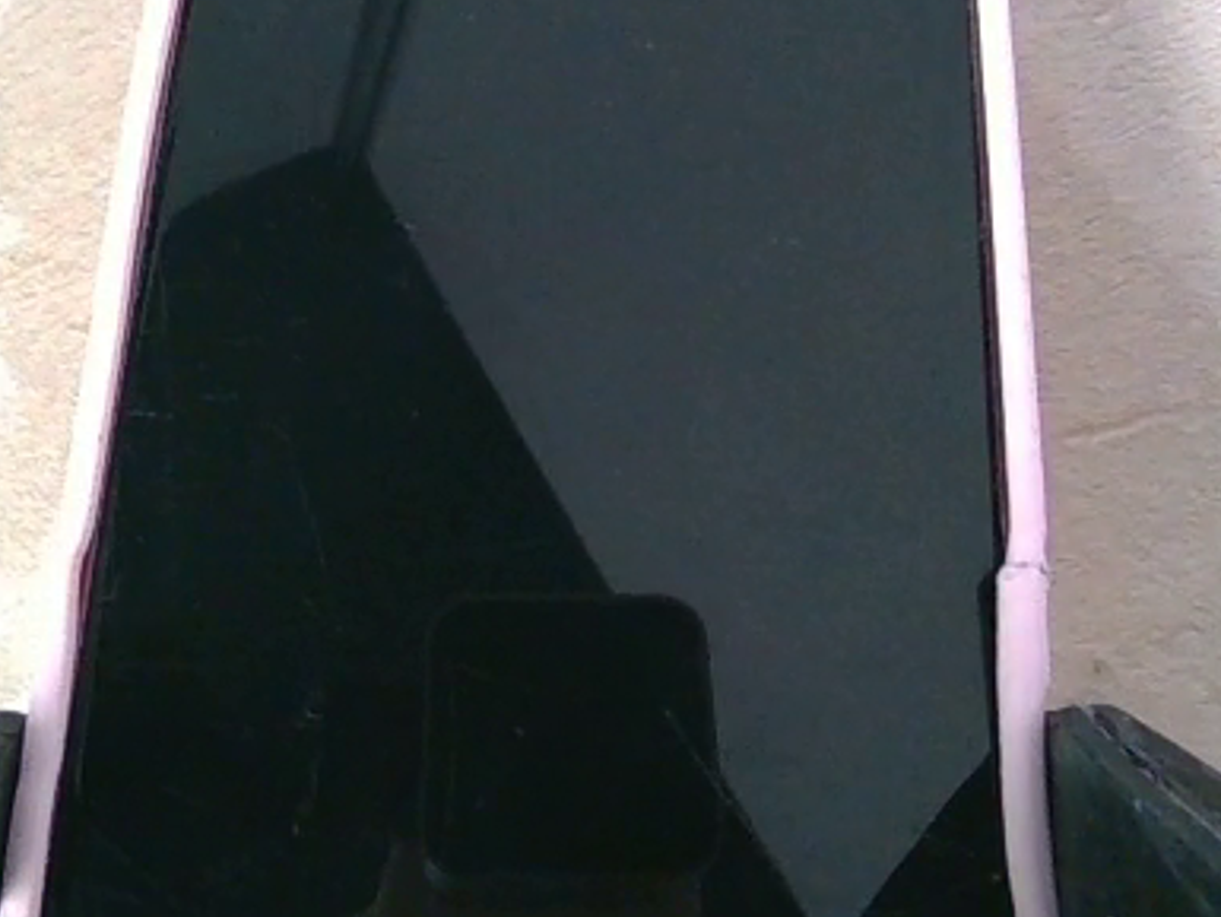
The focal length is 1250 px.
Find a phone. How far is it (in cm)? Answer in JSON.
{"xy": [534, 721], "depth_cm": 8.8}
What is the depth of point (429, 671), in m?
0.089
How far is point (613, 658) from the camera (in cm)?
9.0
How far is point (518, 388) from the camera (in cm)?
9.6
